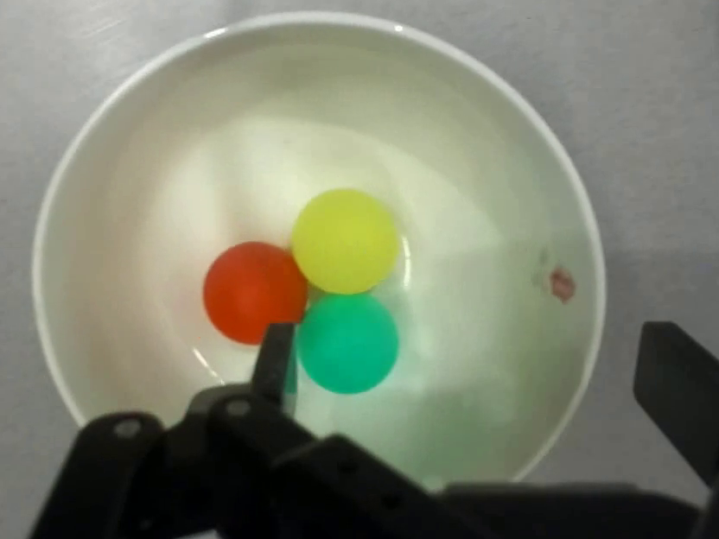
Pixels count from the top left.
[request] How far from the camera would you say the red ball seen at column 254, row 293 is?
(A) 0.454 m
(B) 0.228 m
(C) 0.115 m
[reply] B
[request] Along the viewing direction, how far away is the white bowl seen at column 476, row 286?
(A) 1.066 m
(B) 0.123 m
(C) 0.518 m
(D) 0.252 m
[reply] D
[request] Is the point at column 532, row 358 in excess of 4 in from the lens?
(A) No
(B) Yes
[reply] B
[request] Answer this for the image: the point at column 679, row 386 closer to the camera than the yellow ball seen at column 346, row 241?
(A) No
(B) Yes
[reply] B
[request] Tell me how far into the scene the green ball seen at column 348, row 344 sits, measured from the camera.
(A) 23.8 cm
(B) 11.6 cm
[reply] A
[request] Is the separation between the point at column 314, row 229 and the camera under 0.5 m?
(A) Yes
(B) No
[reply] A
